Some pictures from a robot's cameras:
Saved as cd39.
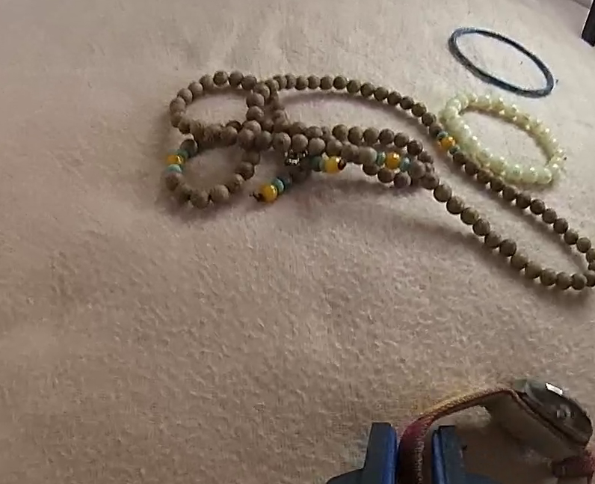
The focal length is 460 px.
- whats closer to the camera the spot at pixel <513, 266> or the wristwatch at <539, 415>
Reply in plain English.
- Of the spot at pixel <513, 266> and the wristwatch at <539, 415>, nearest the camera position is the wristwatch at <539, 415>.
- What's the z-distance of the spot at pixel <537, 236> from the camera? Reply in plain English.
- Looking through the camera, the spot at pixel <537, 236> is about 16.8 cm away.
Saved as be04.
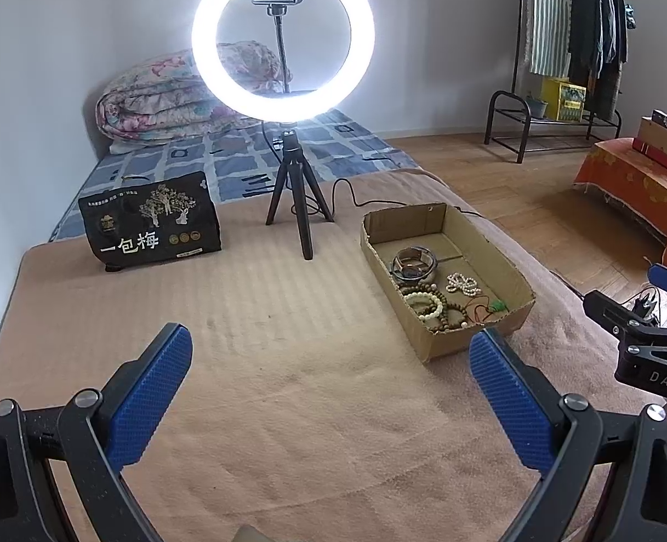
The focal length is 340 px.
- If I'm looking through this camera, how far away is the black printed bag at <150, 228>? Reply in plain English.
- The z-distance from the camera to the black printed bag at <150, 228> is 50.2 cm.
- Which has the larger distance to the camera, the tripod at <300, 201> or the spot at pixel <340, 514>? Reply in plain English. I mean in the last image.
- Of the tripod at <300, 201> and the spot at pixel <340, 514>, the camera is farther from the tripod at <300, 201>.
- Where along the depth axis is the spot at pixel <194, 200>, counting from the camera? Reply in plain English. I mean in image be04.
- Looking through the camera, the spot at pixel <194, 200> is about 50.4 cm away.
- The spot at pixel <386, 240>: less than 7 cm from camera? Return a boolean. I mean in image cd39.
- false
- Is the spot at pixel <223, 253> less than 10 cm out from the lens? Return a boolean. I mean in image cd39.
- false
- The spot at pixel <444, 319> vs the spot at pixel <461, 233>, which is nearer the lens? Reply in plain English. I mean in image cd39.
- Looking at the spot at pixel <444, 319> and the spot at pixel <461, 233>, what sits nearer the lens is the spot at pixel <444, 319>.
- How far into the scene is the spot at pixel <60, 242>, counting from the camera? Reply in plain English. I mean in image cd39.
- The spot at pixel <60, 242> sits 14.6 cm from the camera.
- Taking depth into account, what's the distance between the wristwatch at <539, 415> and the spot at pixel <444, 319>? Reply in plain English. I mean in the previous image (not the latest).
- The straight-line distance between the wristwatch at <539, 415> and the spot at pixel <444, 319> is 4.6 cm.
